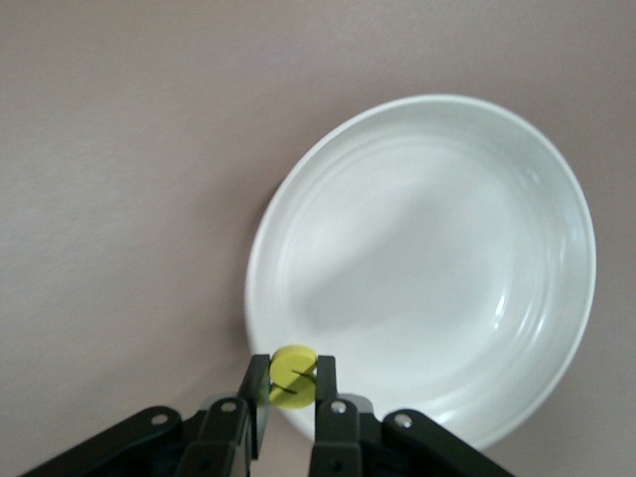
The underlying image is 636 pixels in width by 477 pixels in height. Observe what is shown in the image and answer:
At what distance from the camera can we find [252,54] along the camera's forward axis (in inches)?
7.59

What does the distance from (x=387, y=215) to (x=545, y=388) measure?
0.472 ft

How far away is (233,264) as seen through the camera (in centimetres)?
20.4

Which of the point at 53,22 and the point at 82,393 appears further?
the point at 82,393

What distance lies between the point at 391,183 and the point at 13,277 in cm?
19.4

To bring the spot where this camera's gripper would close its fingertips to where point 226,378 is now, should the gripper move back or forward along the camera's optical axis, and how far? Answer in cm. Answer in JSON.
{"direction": "forward", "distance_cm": 4.7}

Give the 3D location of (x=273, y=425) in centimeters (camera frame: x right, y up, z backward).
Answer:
(-2.7, -10.7, -22.0)

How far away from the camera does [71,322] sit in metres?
0.192

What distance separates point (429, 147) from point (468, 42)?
0.067 metres

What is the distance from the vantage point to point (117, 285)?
0.194 m

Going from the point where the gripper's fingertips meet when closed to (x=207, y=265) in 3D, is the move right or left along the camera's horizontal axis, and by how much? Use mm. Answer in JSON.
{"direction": "left", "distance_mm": 49}

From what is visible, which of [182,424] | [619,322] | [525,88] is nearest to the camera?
[182,424]

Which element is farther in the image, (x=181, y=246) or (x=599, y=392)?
(x=599, y=392)

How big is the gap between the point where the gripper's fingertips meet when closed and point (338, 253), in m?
0.072

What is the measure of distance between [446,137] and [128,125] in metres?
0.161

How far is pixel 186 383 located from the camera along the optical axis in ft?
0.680

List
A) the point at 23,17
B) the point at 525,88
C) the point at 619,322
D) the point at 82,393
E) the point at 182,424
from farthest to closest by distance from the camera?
the point at 619,322
the point at 525,88
the point at 82,393
the point at 23,17
the point at 182,424

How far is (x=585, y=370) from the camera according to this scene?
10.20 inches

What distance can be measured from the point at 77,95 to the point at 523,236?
0.816ft

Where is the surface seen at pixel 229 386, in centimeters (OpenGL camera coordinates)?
(-5.1, -8.1, -21.2)

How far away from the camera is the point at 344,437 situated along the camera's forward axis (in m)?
0.103

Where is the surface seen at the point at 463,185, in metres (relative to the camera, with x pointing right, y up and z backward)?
(0.081, 0.031, -0.216)

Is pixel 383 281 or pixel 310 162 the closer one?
pixel 310 162

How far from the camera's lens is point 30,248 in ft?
0.604

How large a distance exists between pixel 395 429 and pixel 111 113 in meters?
0.183

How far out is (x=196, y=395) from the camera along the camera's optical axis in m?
0.209

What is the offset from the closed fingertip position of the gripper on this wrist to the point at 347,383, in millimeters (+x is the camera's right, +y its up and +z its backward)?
(26, -22, -54)
